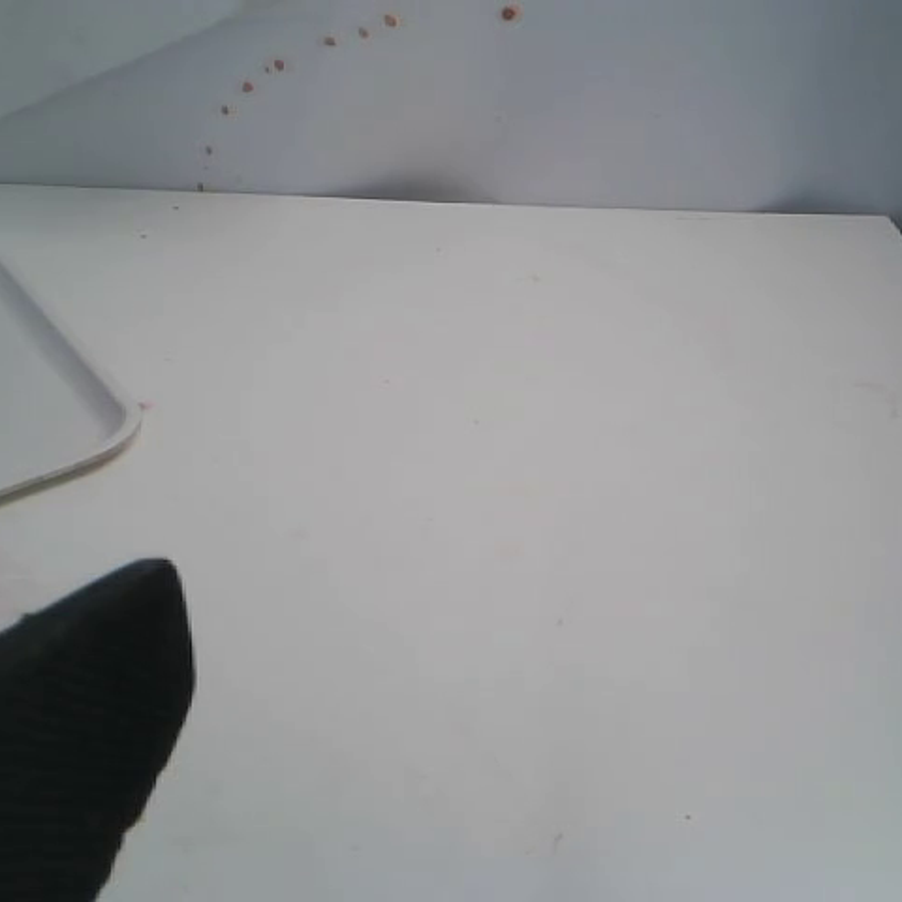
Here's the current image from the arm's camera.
Query: In the direction the gripper is pointing, how far off is the tray at (38, 442)?
Result: 30.2 centimetres
Query: Would the gripper have to move left or right to meet the tray at (38, 442)?
Result: left
